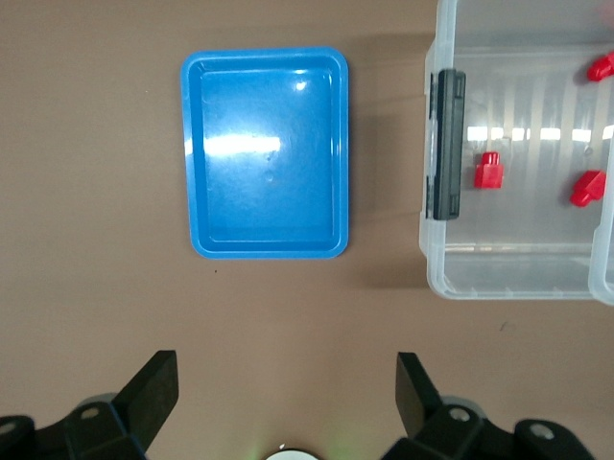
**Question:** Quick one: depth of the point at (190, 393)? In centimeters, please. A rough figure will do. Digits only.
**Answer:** 70

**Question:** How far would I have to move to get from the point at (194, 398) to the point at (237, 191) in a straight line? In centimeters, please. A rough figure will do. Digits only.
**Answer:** 40

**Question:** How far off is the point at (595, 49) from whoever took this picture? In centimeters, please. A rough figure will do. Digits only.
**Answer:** 58

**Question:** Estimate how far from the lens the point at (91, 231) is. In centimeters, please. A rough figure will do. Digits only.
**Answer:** 66

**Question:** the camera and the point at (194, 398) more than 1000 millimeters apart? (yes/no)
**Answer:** No

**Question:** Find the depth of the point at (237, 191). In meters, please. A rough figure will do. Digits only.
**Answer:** 0.63

